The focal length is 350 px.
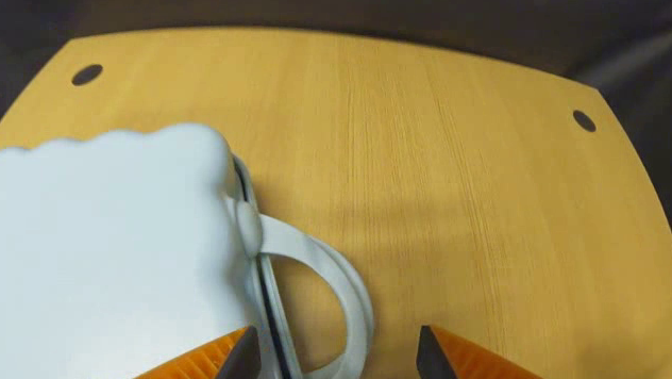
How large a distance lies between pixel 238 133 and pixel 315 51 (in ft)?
0.70

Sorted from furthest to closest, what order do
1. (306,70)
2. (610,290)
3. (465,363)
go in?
1. (306,70)
2. (610,290)
3. (465,363)

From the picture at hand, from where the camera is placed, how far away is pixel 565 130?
47.7cm

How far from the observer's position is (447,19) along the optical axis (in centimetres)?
46.5

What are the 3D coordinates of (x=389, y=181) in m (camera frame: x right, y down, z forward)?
(0.058, -0.010, 0.366)

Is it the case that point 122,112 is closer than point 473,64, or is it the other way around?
point 122,112

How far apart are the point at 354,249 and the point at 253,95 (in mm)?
261

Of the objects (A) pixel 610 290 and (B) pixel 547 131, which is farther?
(B) pixel 547 131

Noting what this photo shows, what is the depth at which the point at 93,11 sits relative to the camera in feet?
1.31

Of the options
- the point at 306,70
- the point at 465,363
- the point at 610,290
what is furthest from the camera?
the point at 306,70

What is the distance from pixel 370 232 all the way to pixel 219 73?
324 millimetres

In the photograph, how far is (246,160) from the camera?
1.162 ft

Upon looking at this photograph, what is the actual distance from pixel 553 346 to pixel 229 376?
12.93 inches

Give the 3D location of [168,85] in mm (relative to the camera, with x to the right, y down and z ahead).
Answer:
(-234, -165, 414)

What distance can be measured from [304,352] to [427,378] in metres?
0.16

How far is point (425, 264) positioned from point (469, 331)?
0.09 meters

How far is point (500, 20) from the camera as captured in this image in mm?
452

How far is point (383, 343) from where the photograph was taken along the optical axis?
25.9cm

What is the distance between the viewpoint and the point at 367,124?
0.41 m

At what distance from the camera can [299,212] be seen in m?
0.32

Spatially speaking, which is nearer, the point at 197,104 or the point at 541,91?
the point at 197,104

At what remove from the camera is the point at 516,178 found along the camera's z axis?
0.40m

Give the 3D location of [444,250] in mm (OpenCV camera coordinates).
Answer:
(109, 69, 323)
